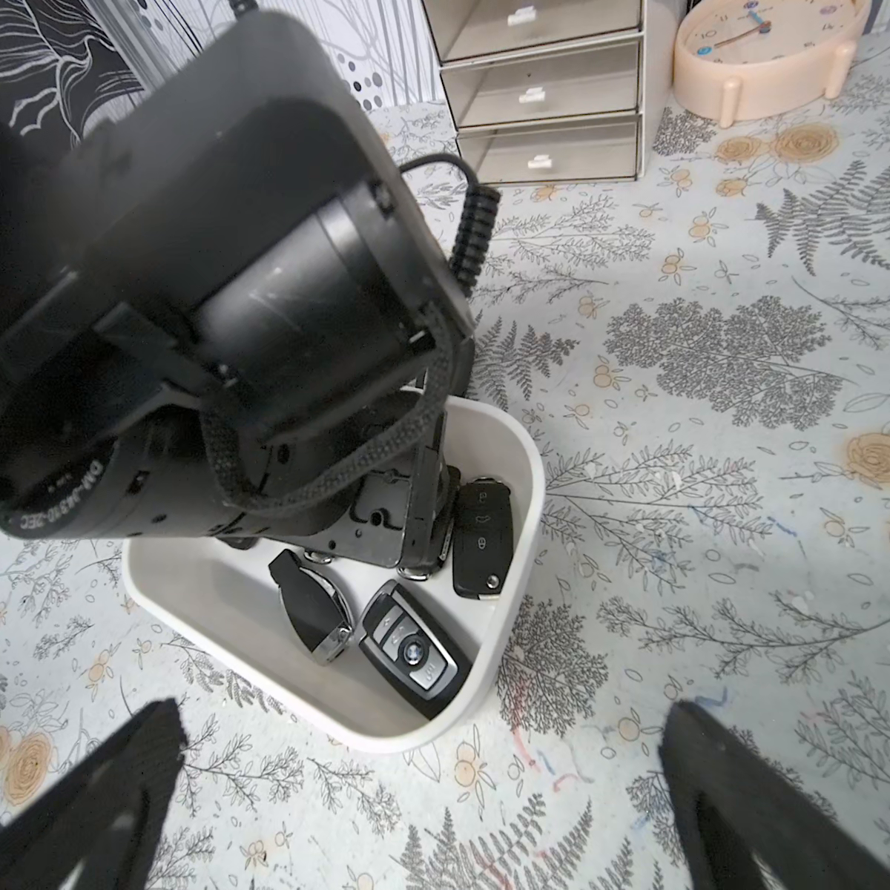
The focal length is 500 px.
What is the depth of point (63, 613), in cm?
39.2
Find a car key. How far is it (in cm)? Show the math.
Pixel: (420, 659)
Opposite edges: (382, 676), (438, 623)
Size in pixels = √((438 - 382)² + (676 - 623)²) = 77 px
Physical size ≈ 3.9 cm
Distance from the camera = focal length × physical size / size in pixels = 500 × 3.9 / 77 = 25.3 cm
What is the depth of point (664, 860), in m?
0.208
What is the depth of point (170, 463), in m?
0.122
